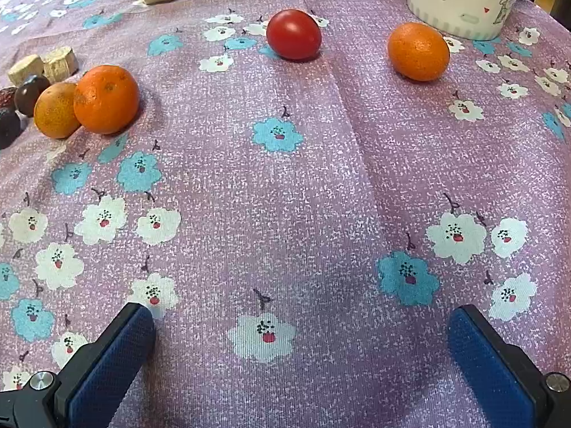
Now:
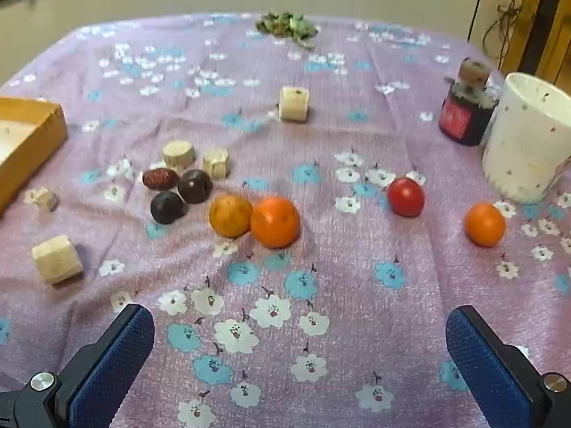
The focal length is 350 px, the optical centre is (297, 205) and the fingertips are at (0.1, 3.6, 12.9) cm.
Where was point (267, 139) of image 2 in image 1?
[126, 26]
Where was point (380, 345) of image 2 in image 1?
[264, 243]
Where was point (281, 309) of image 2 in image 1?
[114, 214]
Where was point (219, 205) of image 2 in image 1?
[38, 100]
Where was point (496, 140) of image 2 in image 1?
out of view
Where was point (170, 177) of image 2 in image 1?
[10, 95]
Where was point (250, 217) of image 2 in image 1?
[73, 101]
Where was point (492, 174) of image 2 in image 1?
[422, 8]
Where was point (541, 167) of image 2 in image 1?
out of view
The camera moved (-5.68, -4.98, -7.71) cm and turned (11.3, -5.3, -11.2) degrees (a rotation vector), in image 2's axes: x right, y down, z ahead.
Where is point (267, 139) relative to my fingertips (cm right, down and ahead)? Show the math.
Same point in image 1: (126, 26)
Lens distortion: too large to triangulate
Depth by eye ≈ 33.6 cm
Right of the camera ≈ -2.9 cm
Down from the camera ≈ -6.5 cm
From the fingertips = (right, down, depth) - fingertips = (-2.9, -6.5, 33.6) - (0.1, 3.6, 12.9) = (-3.0, -10.1, 20.7) cm
Between the fingers? no
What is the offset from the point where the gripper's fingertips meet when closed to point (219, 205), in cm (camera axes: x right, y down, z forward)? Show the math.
Same point in image 1: (38, 100)
Lens distortion: too large to triangulate
Depth by eye ≈ 24.0 cm
Right of the camera ≈ -5.5 cm
Down from the camera ≈ 0.0 cm
From the fingertips = (right, down, depth) - fingertips = (-5.5, 0.0, 24.0) - (0.1, 3.6, 12.9) = (-5.6, -3.6, 11.1) cm
Between the fingers? no
